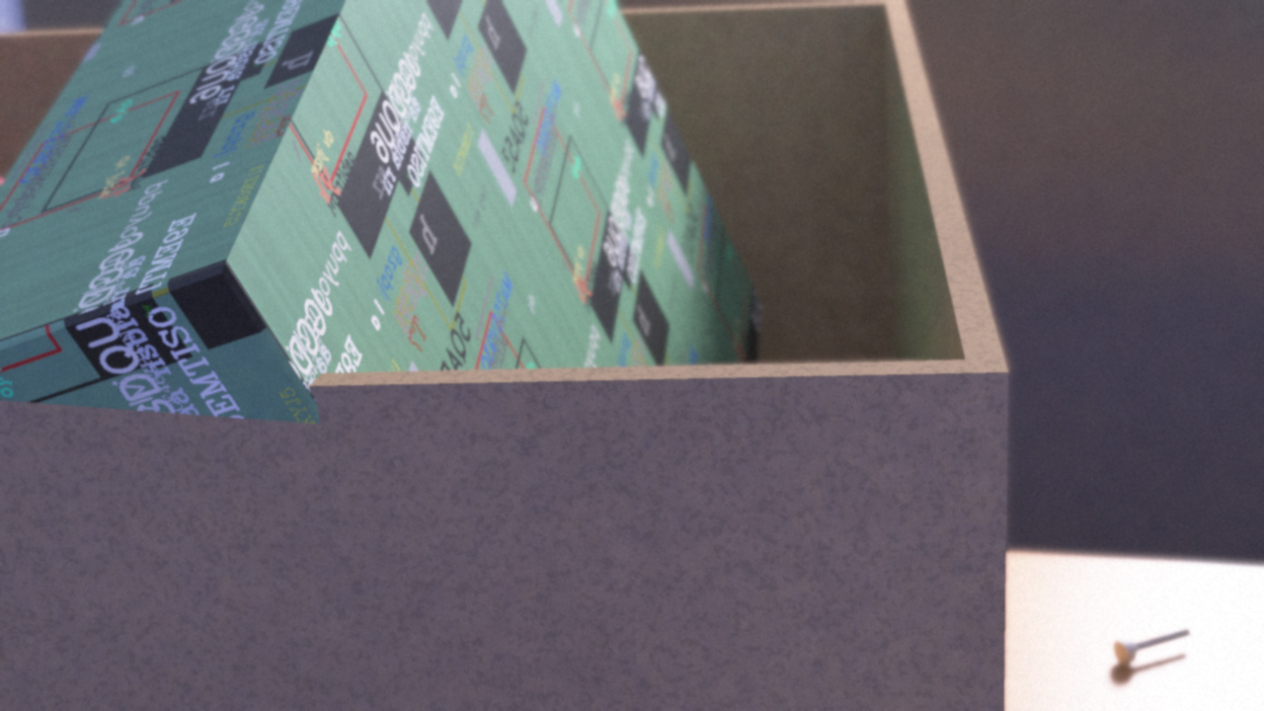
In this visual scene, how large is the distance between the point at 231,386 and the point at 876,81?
0.312m

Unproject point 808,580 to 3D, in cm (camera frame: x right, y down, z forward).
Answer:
(2.4, 3.0, 27.3)

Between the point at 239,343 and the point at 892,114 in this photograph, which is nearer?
the point at 239,343

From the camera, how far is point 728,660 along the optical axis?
27.8cm

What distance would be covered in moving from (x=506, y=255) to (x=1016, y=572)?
29.2 centimetres

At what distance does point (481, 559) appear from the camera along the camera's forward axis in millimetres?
276

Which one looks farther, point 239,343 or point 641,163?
point 641,163

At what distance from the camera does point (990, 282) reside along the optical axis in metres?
0.867

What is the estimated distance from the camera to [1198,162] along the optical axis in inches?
32.57

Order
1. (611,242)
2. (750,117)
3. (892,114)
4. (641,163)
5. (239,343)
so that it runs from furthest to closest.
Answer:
(750,117) → (892,114) → (641,163) → (611,242) → (239,343)

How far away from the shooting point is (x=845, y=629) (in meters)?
0.275

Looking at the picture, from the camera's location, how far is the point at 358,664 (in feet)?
0.926

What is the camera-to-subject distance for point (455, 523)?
274mm

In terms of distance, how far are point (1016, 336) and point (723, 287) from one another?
419 millimetres

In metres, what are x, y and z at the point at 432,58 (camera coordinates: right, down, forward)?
(-0.034, -0.051, 0.345)

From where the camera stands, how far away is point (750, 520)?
10.65 inches
